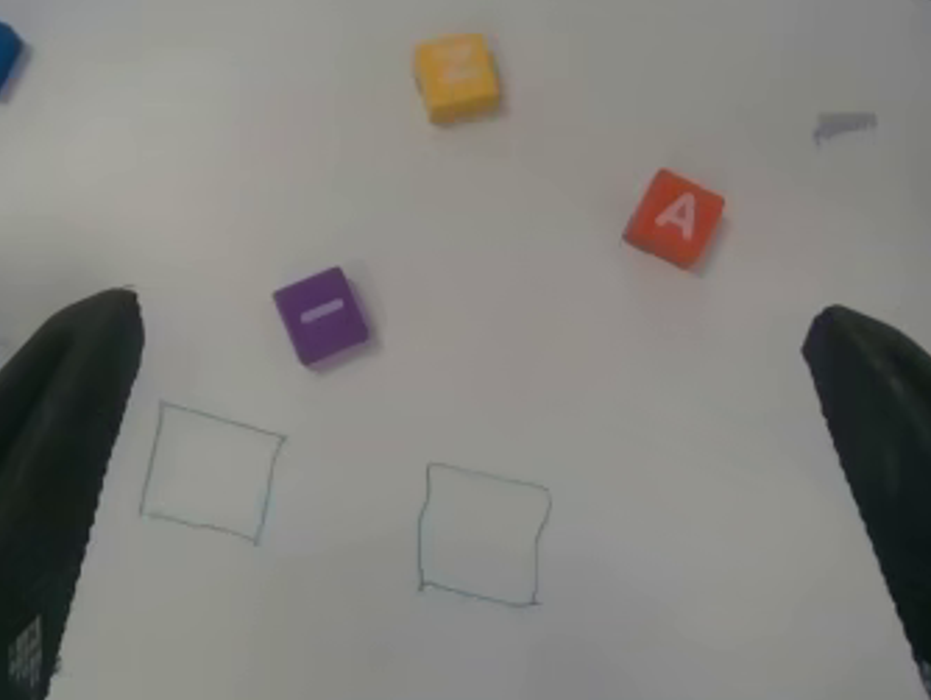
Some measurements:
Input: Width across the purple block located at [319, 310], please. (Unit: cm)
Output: about 2.9 cm
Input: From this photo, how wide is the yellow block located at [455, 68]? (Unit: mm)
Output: about 32 mm
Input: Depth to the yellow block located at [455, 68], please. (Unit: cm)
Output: about 37.6 cm
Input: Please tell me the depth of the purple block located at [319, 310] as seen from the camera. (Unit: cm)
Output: about 35.9 cm
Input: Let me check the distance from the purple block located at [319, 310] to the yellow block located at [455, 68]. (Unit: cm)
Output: about 11.7 cm
